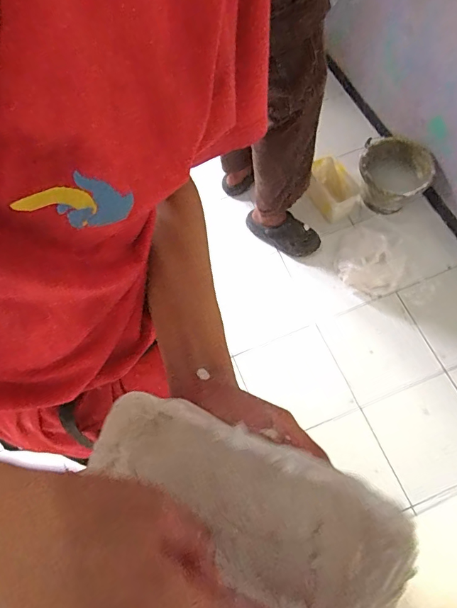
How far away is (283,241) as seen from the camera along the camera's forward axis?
4.954 ft

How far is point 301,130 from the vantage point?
3.890 feet

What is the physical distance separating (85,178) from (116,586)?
0.593 feet

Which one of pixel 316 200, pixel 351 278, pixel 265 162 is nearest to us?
pixel 265 162

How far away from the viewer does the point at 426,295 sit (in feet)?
4.685

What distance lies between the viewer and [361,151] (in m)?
1.483

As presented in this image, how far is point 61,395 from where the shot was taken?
1.153ft

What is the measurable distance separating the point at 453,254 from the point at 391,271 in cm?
26.5

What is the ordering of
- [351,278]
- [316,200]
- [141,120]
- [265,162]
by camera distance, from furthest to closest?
1. [316,200]
2. [351,278]
3. [265,162]
4. [141,120]

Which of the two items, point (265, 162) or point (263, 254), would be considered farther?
point (263, 254)

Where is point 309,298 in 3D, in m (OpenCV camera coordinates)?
(0.284, -0.019, 1.467)

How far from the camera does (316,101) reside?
3.657 feet

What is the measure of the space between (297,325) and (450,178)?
735 millimetres

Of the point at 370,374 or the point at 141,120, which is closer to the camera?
the point at 141,120

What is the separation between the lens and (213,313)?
336 millimetres

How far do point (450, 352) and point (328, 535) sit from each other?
1300mm

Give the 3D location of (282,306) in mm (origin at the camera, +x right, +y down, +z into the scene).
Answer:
(192, 9, 1491)

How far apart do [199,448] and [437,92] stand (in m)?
1.544

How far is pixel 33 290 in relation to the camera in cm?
24.8

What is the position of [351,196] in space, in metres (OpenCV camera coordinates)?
(0.444, -0.388, 1.501)

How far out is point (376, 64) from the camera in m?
1.583

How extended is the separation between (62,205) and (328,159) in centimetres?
148.4

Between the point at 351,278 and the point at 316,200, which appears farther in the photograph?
the point at 316,200
